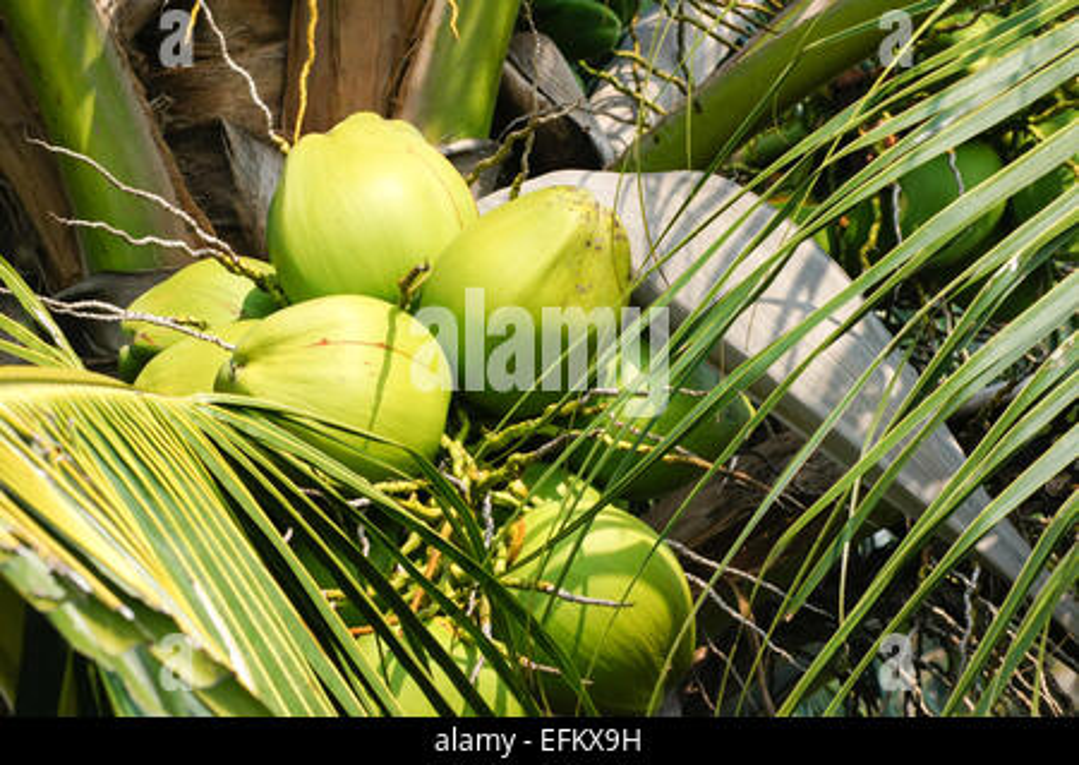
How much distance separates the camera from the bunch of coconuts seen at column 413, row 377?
Maybe 172.1 cm.
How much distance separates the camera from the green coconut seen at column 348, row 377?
Maybe 169.0 cm.
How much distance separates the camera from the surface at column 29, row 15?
Maybe 205.0 cm.
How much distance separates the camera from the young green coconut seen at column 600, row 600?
Maybe 165.5 cm.
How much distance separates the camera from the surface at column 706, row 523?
Maybe 219.1 cm.
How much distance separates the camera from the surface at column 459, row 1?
Maybe 218.3 cm.
